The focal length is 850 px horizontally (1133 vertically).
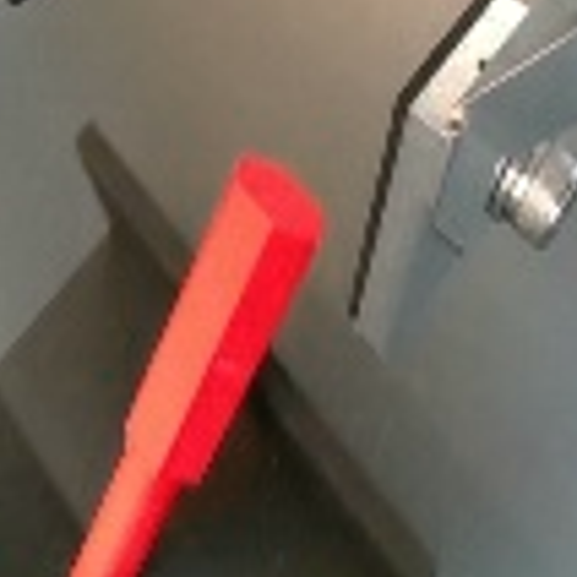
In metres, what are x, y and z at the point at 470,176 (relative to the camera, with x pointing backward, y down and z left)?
(-0.108, -0.010, -0.022)

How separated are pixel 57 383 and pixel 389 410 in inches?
3.78

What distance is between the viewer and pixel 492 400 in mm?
245

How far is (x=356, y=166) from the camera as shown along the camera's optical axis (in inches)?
10.52

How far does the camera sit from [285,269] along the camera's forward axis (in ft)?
0.57

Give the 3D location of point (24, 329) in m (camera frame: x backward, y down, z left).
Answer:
(-0.259, 0.010, 0.083)

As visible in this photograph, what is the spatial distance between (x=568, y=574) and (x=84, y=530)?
0.13 m

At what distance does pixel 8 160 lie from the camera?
0.28 m

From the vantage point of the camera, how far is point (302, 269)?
6.98 inches

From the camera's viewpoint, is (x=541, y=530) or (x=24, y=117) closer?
(x=541, y=530)

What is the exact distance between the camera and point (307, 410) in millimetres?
197

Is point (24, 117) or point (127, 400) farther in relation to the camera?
point (24, 117)

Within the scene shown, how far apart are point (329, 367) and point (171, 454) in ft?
0.23

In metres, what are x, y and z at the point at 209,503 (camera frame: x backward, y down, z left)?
(-0.234, 0.044, 0.022)

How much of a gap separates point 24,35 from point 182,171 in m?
0.07

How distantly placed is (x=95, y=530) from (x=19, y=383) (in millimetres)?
53

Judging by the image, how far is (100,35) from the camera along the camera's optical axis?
287 mm

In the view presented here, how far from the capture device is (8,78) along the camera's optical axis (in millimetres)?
284

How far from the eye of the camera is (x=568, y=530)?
0.23 meters

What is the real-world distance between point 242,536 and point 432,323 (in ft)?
0.23
